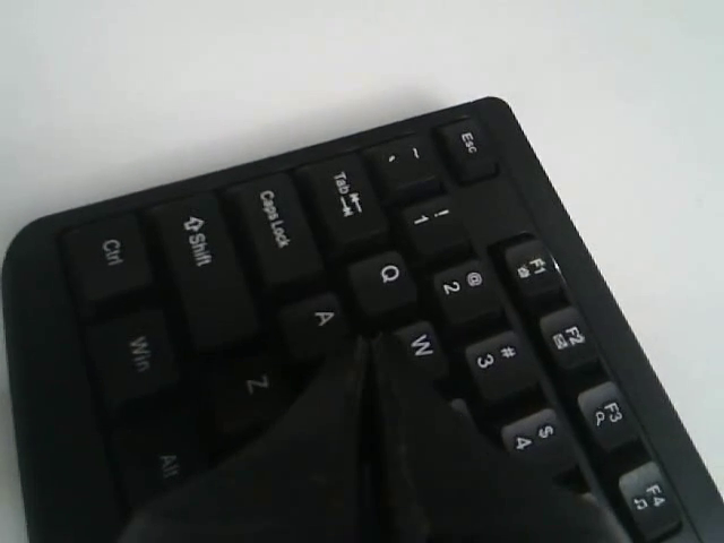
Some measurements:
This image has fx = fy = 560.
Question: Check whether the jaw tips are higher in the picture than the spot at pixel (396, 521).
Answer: yes

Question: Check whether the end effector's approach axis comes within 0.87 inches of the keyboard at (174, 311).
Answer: no

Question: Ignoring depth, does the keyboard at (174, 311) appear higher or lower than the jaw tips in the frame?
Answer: higher

